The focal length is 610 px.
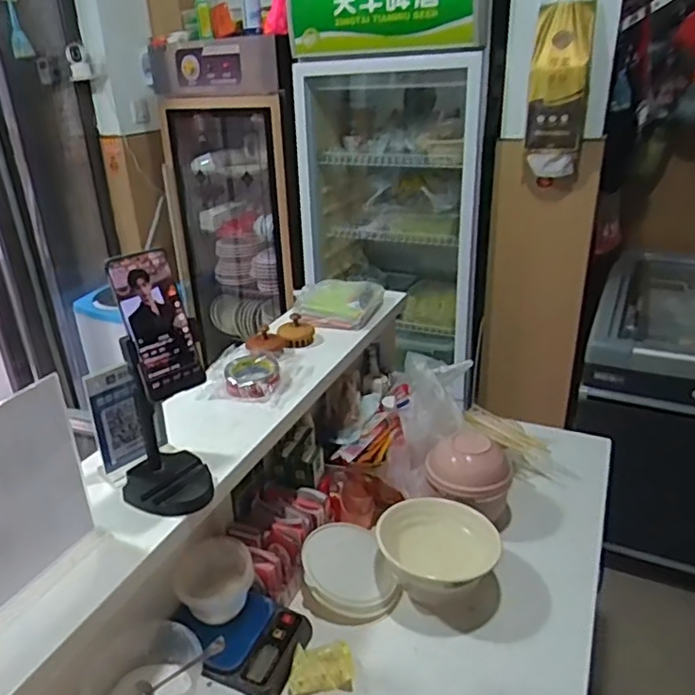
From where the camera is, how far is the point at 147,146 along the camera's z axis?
2.554 meters

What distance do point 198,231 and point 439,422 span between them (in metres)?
1.644

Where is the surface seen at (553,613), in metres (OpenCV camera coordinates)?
(0.327, 0.425, 0.980)

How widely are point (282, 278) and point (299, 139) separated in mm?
564

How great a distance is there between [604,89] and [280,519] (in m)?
1.407

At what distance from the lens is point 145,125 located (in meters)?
2.507

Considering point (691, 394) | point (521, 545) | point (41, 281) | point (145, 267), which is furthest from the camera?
point (41, 281)

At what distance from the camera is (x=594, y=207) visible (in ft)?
6.044

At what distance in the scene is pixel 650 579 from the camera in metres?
2.123

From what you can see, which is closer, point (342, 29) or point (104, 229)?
point (342, 29)

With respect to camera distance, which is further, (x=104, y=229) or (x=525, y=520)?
(x=104, y=229)

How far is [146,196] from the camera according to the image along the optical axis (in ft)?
8.626

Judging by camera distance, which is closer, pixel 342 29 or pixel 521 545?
pixel 521 545

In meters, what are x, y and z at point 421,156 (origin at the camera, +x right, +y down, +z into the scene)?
(0.250, -0.649, 2.082)

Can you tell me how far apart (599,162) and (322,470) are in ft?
4.181

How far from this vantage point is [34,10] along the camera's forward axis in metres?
2.335

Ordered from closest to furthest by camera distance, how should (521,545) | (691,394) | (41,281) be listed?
(521,545) → (691,394) → (41,281)

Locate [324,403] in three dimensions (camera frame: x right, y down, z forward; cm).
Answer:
(-4.9, 11.7, 127.4)

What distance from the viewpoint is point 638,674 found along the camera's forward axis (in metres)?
1.742

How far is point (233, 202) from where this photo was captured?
2.830 meters

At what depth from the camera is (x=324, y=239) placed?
2.306 m

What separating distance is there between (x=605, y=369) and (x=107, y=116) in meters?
2.104

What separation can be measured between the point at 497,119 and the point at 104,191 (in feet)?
5.554
